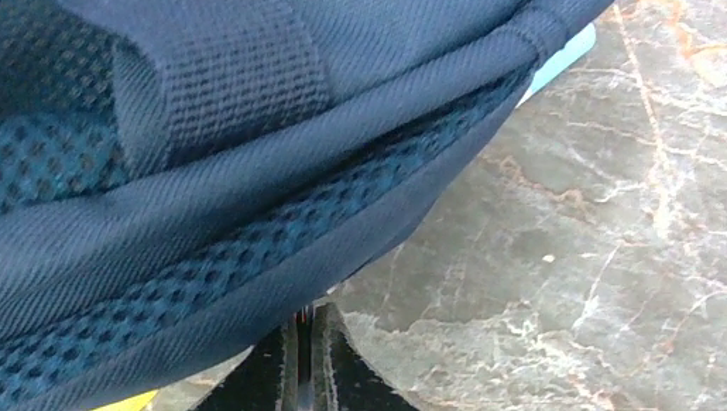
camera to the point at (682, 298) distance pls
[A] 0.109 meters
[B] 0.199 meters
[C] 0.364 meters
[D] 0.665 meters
[B] 0.199 meters
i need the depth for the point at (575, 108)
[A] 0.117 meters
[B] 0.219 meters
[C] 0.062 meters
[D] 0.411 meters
[B] 0.219 meters
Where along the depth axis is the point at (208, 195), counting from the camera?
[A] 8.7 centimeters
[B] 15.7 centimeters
[A] 8.7 centimeters
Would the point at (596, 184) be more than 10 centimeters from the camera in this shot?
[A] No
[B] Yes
[B] Yes
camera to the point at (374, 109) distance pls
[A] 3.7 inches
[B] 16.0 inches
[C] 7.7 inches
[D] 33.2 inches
[A] 3.7 inches
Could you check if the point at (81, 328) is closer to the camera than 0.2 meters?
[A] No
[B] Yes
[B] Yes
